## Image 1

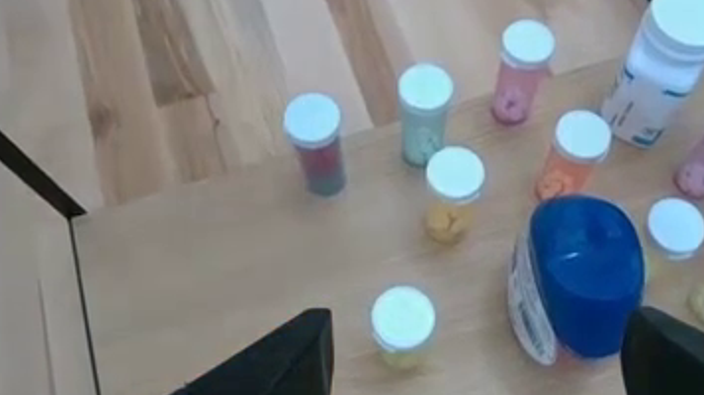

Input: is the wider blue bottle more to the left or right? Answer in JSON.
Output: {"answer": "right"}
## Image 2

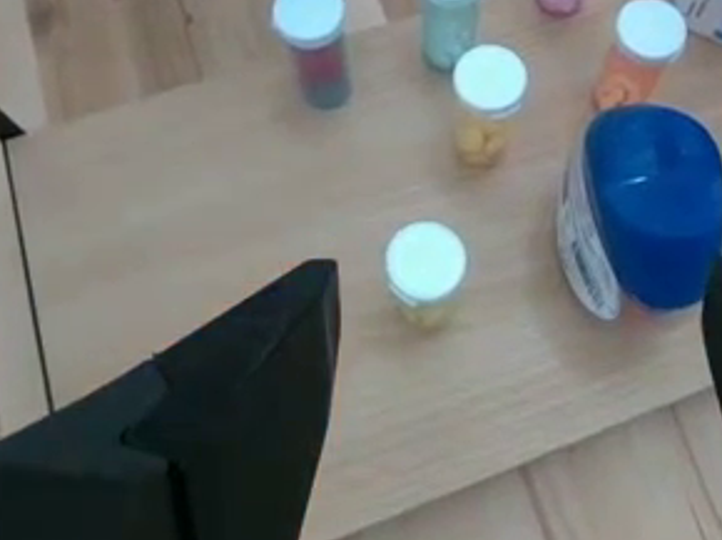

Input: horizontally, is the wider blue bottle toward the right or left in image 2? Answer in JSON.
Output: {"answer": "right"}
